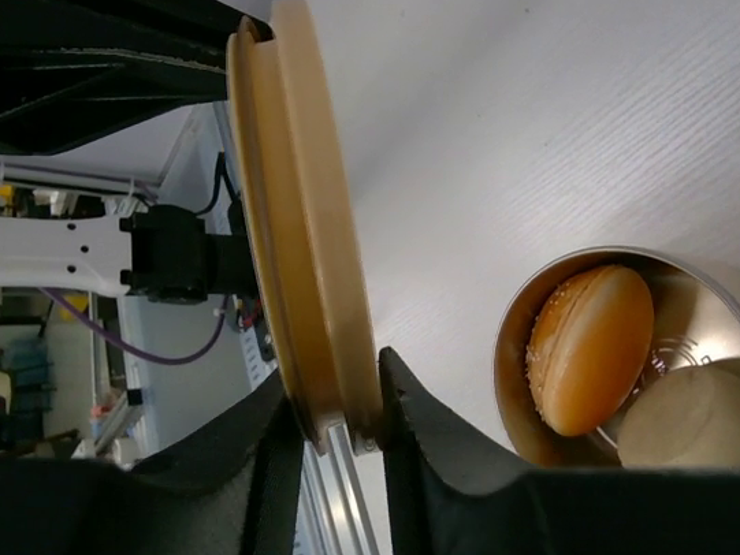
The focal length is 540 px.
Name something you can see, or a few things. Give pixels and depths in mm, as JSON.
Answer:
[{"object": "pale cream ball", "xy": [692, 414], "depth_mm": 207}, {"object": "lid", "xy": [301, 223], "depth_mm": 89}, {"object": "lunch box", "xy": [737, 308], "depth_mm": 186}]

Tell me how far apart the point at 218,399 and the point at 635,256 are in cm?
53.5

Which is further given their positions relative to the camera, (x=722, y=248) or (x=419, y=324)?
(x=419, y=324)

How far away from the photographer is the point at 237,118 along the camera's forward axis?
0.308ft

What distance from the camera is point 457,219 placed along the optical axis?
14.49 inches

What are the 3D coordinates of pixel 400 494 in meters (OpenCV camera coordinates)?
(0.005, 0.039, 0.096)

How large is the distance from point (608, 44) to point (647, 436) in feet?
0.662

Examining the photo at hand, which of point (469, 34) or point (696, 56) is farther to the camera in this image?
point (469, 34)

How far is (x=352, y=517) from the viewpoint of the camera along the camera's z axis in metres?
0.449

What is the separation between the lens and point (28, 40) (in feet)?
0.360

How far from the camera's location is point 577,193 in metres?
0.299

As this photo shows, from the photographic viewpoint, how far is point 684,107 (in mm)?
258

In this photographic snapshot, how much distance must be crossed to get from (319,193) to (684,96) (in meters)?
0.244

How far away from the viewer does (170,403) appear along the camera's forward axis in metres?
0.771

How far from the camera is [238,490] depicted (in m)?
0.060

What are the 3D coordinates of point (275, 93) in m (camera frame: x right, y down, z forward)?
(-0.017, -0.032, 0.094)

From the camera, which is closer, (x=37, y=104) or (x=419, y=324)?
(x=37, y=104)

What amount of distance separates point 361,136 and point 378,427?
1.243ft
